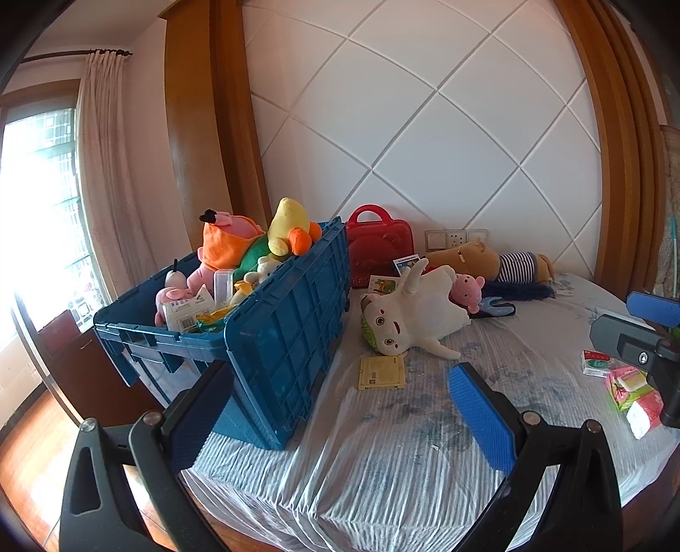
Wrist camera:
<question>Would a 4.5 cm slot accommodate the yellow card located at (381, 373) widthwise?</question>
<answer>Nope</answer>
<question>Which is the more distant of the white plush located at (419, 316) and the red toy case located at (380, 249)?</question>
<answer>The red toy case is the more distant one.</answer>
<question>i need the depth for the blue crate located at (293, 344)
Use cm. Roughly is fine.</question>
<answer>Maybe 37 cm.</answer>
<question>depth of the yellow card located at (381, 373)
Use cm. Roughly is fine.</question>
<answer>56 cm from the camera.</answer>
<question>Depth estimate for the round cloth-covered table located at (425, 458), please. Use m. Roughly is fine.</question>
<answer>0.36 m.</answer>
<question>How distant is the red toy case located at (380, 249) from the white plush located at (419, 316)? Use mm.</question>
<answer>It's about 377 mm.</answer>
